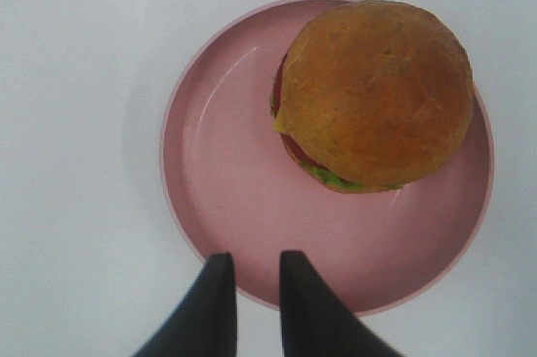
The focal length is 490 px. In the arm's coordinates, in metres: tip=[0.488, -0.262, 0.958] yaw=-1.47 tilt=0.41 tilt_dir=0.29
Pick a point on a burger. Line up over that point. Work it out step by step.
Burger: at (372, 100)
Where the gripper would land: (266, 218)
Gap right in the picture ≈ 0.053 m
Gap up in the picture ≈ 0.065 m
Picture right, in the arm's axes = (cos(yaw), sin(yaw)) = (cos(-1.47), sin(-1.47)) = (0.101, -0.995)
Picture up, in the arm's axes = (-sin(yaw), cos(yaw)) = (0.995, 0.101)
Move = gap right · picture right + gap up · picture up = 0.053 · (0.101, -0.995) + 0.065 · (0.995, 0.101) = (0.070, -0.046) m
New position = tip + move = (0.488, -0.262) + (0.070, -0.046) = (0.558, -0.308) m
Length of the move = √(0.070² + (-0.046)²) = 0.084 m
Lined up before the move (within 0.02 m)? 0.084 ≥ 0.02, so no
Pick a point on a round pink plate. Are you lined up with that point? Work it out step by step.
Round pink plate: at (242, 200)
Where the gripper would land: (266, 218)
Gap right in the picture ≈ -0.017 m
Gap up in the picture ≈ 0.012 m
Picture right, in the arm's axes = (cos(yaw), sin(yaw)) = (cos(-1.47), sin(-1.47)) = (0.101, -0.995)
Picture up, in the arm's axes = (-sin(yaw), cos(yaw)) = (0.995, 0.101)
Move = gap right · picture right + gap up · picture up = -0.017 · (0.101, -0.995) + 0.012 · (0.995, 0.101) = (0.010, 0.018) m
New position = tip + move = (0.488, -0.262) + (0.010, 0.018) = (0.498, -0.244) m
Length of the move = √(0.010² + 0.018²) = 0.021 m
Lined up (within 0.02 m)? 0.021 ≥ 0.02, so no
